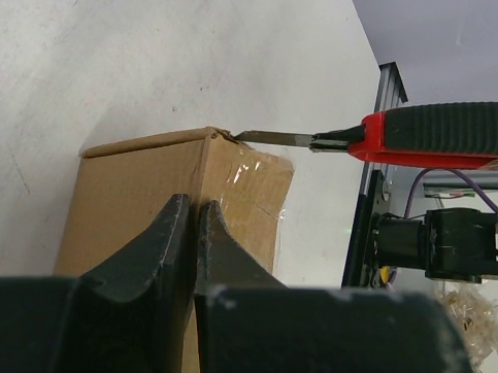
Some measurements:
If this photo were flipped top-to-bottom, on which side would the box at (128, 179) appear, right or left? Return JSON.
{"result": "left"}
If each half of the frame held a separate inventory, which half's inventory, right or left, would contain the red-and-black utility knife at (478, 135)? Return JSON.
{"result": "right"}
